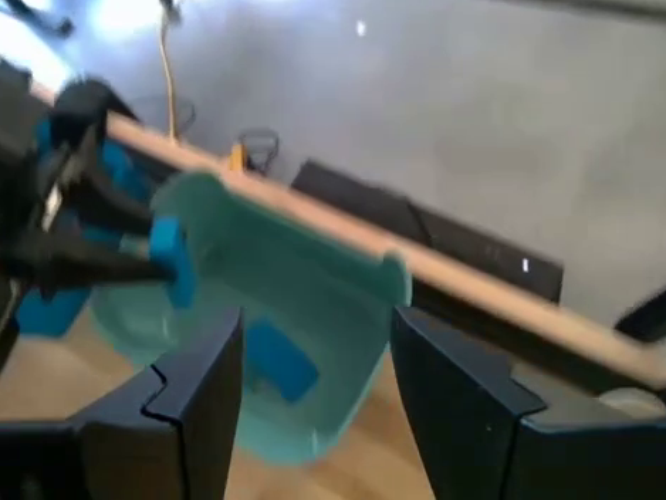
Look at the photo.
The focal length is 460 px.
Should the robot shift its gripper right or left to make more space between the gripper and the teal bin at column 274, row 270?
Right

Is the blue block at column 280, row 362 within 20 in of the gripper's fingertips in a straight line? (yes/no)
Yes

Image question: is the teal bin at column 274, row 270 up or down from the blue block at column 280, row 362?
Up

